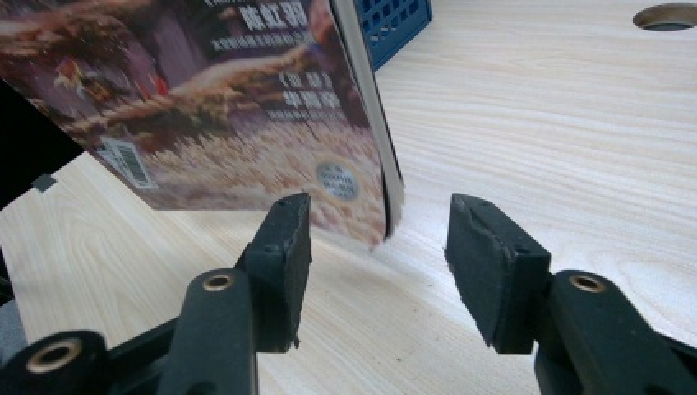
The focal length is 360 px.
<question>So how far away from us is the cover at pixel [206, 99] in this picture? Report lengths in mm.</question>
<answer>172 millimeters</answer>
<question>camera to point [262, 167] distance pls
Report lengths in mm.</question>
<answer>197 millimeters</answer>
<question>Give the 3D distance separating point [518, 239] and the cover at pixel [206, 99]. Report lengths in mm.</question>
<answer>153 millimeters</answer>
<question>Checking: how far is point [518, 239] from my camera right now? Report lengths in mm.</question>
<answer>74 millimeters</answer>
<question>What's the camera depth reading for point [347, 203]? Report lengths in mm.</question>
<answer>192 millimeters</answer>
